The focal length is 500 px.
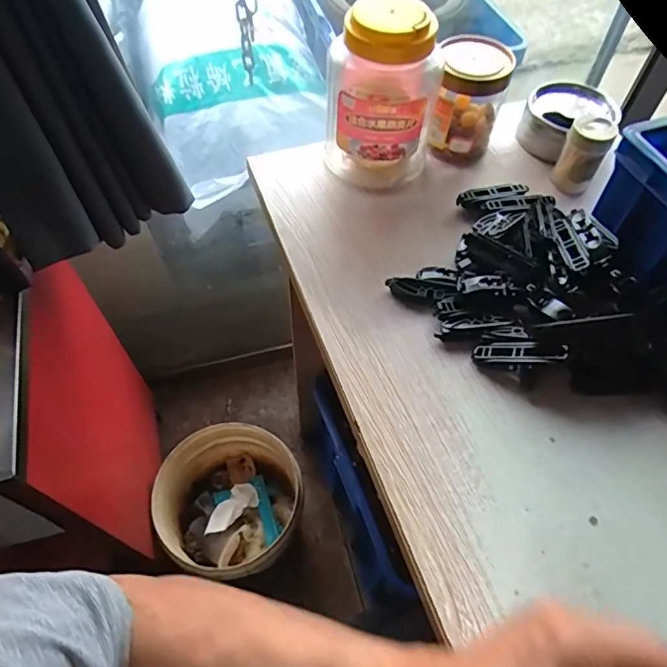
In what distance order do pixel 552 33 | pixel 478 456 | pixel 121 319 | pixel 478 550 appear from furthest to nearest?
1. pixel 552 33
2. pixel 121 319
3. pixel 478 456
4. pixel 478 550

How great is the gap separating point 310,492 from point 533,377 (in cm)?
80.4

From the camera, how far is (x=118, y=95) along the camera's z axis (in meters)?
0.571

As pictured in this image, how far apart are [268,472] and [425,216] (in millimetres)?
699

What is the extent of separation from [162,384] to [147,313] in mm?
178

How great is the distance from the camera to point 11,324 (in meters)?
0.537

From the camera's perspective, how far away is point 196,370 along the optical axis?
1248 millimetres

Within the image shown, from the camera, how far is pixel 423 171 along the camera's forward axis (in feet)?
1.938

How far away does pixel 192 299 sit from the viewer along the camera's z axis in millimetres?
1228

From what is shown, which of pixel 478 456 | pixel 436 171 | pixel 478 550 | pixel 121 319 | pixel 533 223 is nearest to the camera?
pixel 478 550

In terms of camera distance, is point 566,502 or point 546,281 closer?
point 566,502

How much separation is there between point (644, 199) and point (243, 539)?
880 millimetres

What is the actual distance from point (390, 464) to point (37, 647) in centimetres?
24.7

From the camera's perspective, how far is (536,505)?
1.256ft

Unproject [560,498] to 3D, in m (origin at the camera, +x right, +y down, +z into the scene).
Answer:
(0.175, 0.128, 0.386)

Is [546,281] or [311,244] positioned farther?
[311,244]

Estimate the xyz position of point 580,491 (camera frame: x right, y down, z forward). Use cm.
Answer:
(19.2, 12.3, 38.9)

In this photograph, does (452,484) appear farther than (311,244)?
No

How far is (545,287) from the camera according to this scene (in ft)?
1.487

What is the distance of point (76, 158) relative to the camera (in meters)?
0.659

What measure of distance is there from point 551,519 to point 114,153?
0.626m

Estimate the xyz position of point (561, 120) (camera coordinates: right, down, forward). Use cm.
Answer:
(27.7, -25.9, 60.8)

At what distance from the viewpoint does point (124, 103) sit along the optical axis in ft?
1.904
